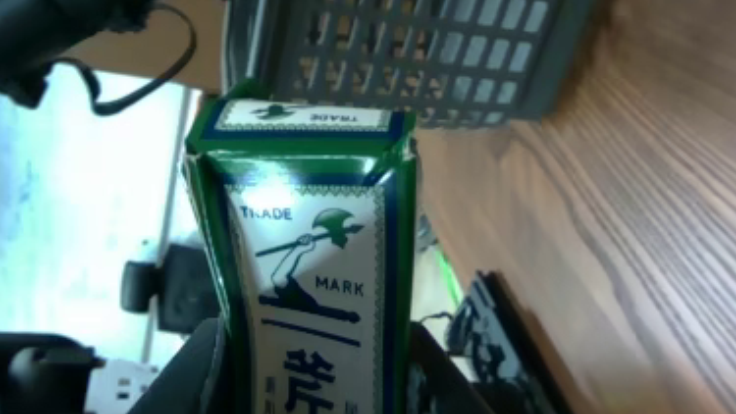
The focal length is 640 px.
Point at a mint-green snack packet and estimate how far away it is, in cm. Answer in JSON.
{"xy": [303, 169], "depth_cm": 7.3}
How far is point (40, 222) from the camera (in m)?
2.93
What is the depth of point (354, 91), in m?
0.52
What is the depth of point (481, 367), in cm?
57.7
